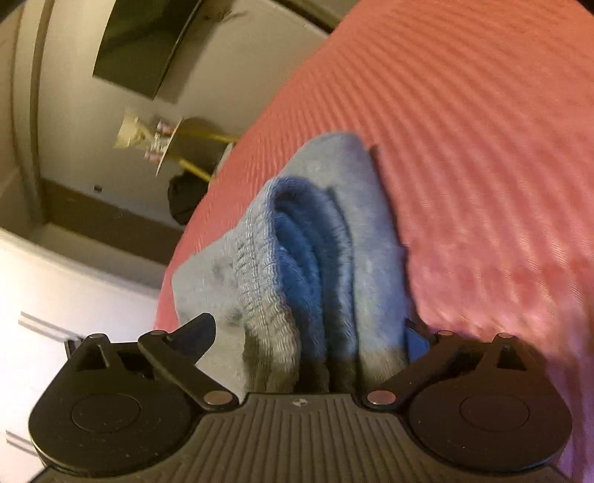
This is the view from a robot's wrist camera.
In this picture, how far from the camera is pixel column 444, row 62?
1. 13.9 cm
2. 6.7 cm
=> 1
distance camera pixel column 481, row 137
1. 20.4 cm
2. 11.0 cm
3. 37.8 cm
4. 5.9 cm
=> 2
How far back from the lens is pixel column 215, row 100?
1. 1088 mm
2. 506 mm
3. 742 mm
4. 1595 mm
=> 4
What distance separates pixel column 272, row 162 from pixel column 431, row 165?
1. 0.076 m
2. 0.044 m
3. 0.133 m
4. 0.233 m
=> 4
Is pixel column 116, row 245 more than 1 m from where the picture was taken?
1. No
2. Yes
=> 2
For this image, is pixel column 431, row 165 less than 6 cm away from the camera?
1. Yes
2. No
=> 2
